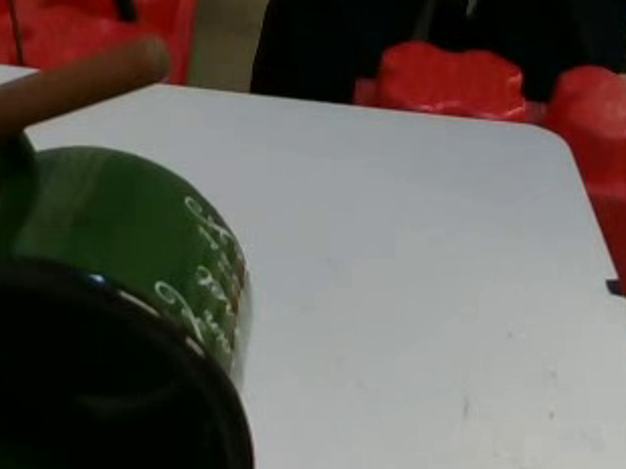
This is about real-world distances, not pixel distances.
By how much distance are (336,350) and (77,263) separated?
16.98 inches

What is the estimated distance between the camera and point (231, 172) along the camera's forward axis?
78.9 cm

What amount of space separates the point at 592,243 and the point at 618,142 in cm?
25.8

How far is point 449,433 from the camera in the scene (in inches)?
23.98

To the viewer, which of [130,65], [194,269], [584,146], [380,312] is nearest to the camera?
[130,65]

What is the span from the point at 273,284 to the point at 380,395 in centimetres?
10.5

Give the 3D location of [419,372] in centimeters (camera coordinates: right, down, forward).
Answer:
(5.6, 7.3, 64.7)

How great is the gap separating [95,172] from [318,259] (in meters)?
0.456

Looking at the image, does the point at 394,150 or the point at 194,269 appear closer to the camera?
the point at 194,269

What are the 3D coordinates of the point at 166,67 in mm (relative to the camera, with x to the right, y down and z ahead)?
(-27, -31, 231)

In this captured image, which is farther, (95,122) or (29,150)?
(95,122)

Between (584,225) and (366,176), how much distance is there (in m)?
0.142

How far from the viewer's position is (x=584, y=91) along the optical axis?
105.7cm

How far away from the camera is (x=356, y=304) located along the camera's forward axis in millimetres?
691

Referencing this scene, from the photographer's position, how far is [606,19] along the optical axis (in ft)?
3.727

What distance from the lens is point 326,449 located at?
0.586 m

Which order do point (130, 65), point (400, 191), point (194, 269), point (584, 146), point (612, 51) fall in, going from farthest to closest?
point (612, 51)
point (584, 146)
point (400, 191)
point (194, 269)
point (130, 65)

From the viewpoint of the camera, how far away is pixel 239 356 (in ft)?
0.871

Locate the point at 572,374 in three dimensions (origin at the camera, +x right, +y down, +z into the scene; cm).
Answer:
(13.9, 7.6, 66.4)

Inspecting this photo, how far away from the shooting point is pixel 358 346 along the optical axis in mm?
658

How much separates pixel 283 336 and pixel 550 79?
0.590m

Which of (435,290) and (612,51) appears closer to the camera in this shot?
(435,290)

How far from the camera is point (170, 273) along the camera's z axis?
0.797ft
